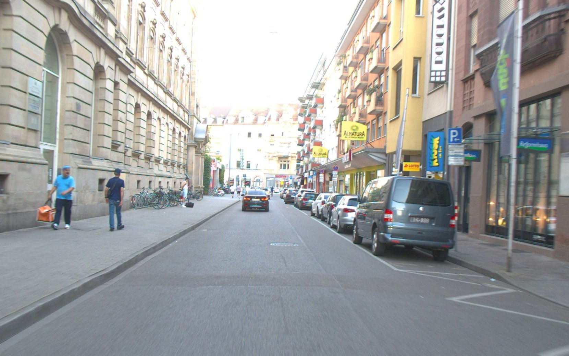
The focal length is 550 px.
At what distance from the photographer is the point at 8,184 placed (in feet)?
45.3

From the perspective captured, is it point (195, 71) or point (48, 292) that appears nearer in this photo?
point (48, 292)

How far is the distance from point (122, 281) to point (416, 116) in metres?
21.1

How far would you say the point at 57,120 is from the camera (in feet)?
61.2

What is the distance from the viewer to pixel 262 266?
35.7 feet

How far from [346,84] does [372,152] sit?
16026 millimetres

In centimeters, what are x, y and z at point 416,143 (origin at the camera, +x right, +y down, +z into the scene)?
(652, -162, 2754)

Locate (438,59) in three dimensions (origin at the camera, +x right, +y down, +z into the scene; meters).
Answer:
(6.62, -4.85, 23.90)

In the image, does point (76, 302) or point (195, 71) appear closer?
point (76, 302)

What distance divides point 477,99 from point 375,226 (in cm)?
880

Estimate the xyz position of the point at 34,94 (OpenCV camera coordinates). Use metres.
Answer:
(-7.08, -2.25, 15.58)

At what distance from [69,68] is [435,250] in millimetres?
13297

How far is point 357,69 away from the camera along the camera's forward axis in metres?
48.6

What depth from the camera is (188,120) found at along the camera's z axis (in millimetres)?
54136

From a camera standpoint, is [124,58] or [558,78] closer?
[558,78]

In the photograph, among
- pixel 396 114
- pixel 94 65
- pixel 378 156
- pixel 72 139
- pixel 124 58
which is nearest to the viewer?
pixel 72 139

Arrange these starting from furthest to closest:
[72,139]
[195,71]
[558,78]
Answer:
1. [195,71]
2. [72,139]
3. [558,78]

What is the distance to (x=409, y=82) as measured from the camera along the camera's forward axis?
27.6 m

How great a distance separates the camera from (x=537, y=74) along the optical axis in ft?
51.1

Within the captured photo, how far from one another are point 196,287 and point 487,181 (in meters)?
13.4

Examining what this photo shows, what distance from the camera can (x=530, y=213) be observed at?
54.0ft

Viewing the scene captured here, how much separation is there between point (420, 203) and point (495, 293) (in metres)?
4.25

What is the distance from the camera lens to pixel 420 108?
90.4 feet
